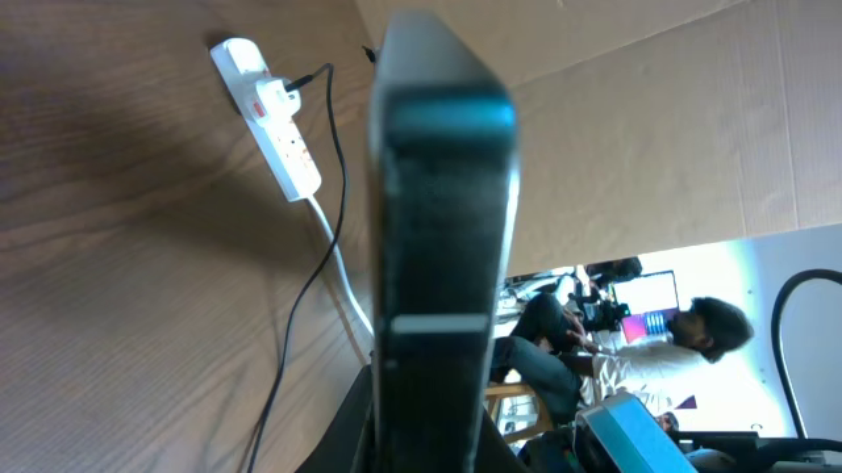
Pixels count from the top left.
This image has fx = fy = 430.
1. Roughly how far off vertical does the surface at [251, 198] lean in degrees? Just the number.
90
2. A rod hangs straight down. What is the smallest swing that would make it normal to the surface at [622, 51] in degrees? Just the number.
88
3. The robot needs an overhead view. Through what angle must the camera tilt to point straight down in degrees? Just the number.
64
